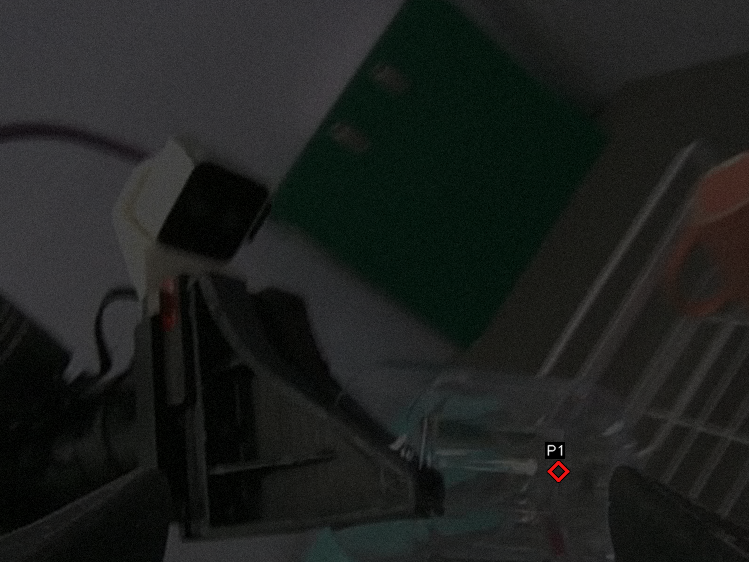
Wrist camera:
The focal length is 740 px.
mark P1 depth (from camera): 0.223 metres.
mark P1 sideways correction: 0.050 metres right.
